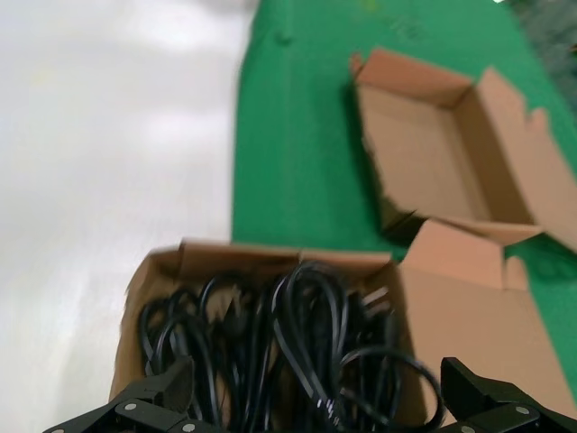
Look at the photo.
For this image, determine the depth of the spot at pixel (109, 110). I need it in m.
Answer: approximately 0.347 meters
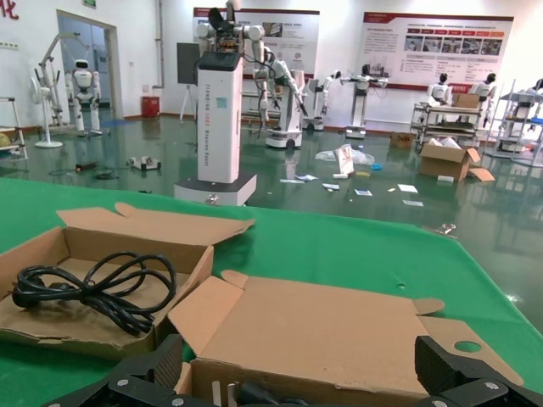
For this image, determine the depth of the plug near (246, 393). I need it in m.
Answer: approximately 0.259 meters
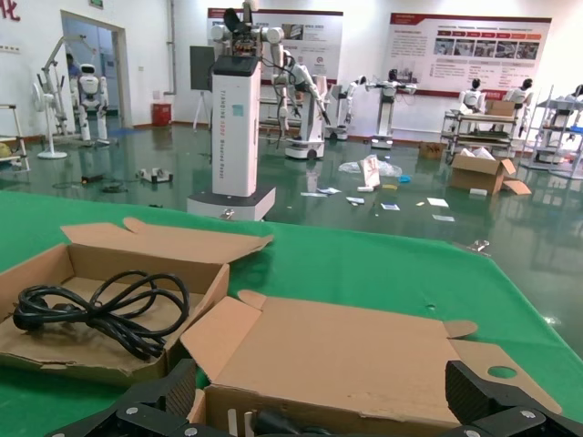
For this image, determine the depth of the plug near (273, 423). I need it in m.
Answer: approximately 0.258 meters
